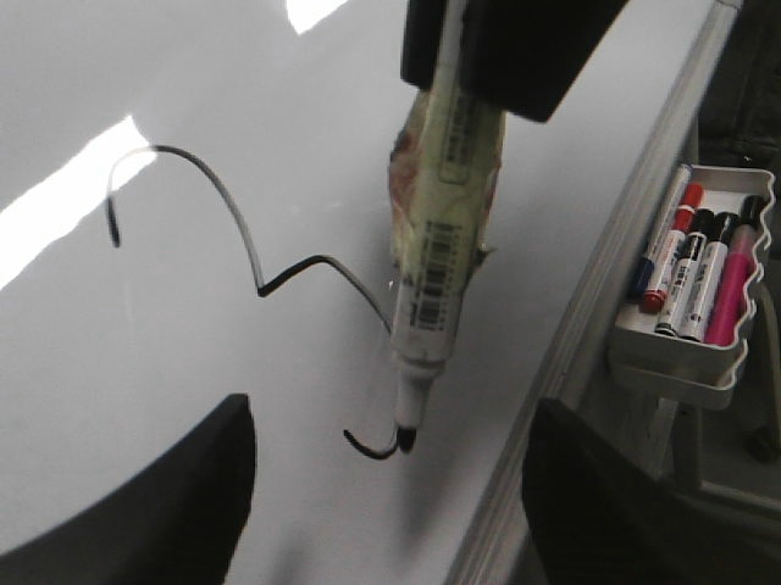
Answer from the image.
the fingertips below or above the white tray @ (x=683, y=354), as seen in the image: below
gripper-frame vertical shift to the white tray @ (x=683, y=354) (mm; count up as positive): -128
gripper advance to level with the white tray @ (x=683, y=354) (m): 0.267
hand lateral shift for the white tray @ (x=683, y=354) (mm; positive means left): -204
